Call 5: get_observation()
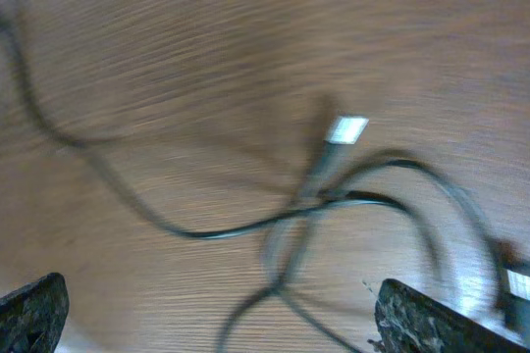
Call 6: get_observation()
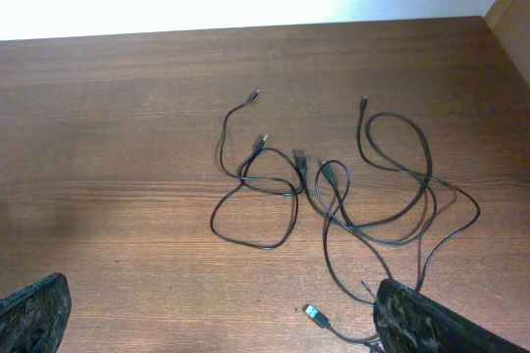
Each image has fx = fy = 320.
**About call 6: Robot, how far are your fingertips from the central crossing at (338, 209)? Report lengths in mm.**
425

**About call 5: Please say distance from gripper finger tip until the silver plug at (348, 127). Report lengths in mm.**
99

